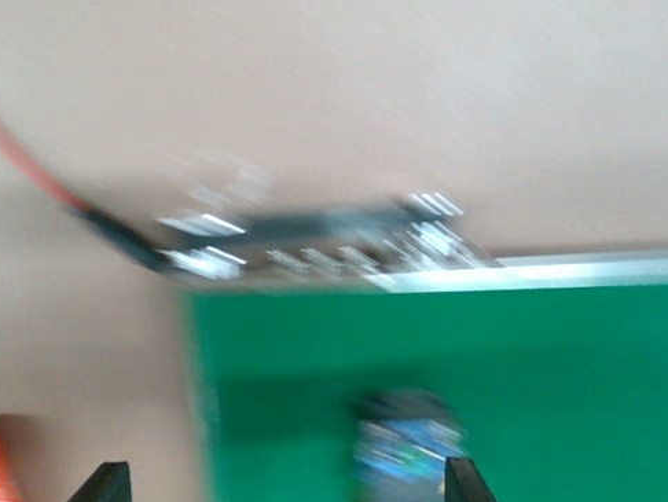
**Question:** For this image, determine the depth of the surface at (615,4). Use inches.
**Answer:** 10.3

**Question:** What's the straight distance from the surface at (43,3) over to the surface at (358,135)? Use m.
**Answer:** 0.155

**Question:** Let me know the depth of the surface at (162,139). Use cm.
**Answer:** 25.9

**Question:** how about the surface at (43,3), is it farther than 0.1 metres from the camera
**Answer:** yes

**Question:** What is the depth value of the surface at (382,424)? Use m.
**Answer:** 0.225

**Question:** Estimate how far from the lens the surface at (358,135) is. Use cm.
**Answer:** 26.6

